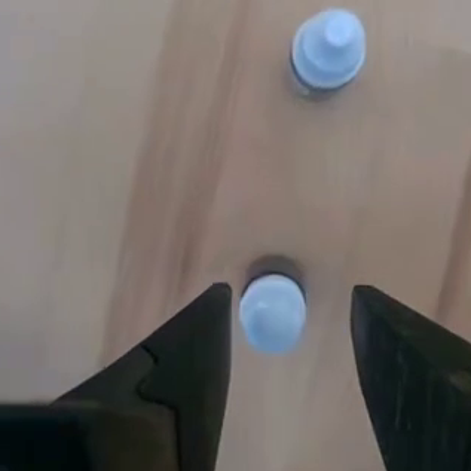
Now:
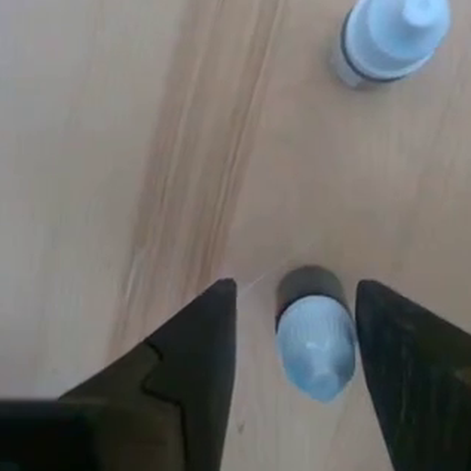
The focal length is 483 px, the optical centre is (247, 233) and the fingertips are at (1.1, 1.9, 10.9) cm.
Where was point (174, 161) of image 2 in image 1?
[160, 167]
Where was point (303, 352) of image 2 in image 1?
[257, 313]
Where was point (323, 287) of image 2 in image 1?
[282, 270]
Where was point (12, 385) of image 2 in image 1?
[20, 372]
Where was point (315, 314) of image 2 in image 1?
[275, 289]
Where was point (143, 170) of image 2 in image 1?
[134, 176]
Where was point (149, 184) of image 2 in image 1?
[139, 189]
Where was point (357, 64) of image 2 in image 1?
[303, 77]
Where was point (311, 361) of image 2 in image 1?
[263, 320]
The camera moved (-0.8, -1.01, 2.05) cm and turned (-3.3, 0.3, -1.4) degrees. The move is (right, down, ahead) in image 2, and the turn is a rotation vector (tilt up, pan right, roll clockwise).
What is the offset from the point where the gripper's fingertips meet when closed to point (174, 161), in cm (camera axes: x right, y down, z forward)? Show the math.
Match in image 1: (160, 167)
Lens distortion: small
With the camera's turn undone = (160, 167) rotated by (3.3, -0.3, 1.4) degrees = (159, 136)
Parallax in y = 136 − 161 = -25 px
Pixels from centre = 136 − 233 = -97 px
Depth = (focal length × move down − pixels from centre × move ahead) / parallax = (483 × (-1.01) − (-97) × 2.05) / (-25) = (-487.83 − (-198.85)) / (-25) = -288.98 / (-25) = 11.6 cm
Right of the camera = (x − centre x) × depth / focal length = (174 − 247) × 11.6 / 483 = -1.8 cm
Down from the camera = (y − centre y) × depth / focal length = (161 − 233) × 11.6 / 483 = -1.7 cm
From the fingertips = (right, down, depth) − fingertips = (-1.8, -1.7, 11.6) − (1.1, 1.9, 10.9) = (-2.9, -3.6, 0.7) cm
Between the fingers? no
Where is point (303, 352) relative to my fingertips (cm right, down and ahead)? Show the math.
Match in image 1: (257, 313)
Lens distortion: small
With the camera's turn undone = (257, 313) rotated by (3.3, -0.3, 1.4) degrees = (253, 285)
Parallax in y = 285 − 352 = -67 px
Pixels from centre = 285 − 233 = 52 px
Depth = (focal length × move down − pixels from centre × move ahead) / parallax = (483 × (-1.01) − 52 × 2.05) / (-67) = (-487.83 − 106.6) / (-67) = -594.43 / (-67) = 8.9 cm
Right of the camera = (x − centre x) × depth / focal length = (303 − 247) × 8.9 / 483 = 1.0 cm
Down from the camera = (y − centre y) × depth / focal length = (352 − 233) × 8.9 / 483 = 2.2 cm
From the fingertips = (right, down, depth) − fingertips = (1.0, 2.2, 8.9) − (1.1, 1.9, 10.9) = (-0.1, 0.3, -2.0) cm
Between the fingers? yes
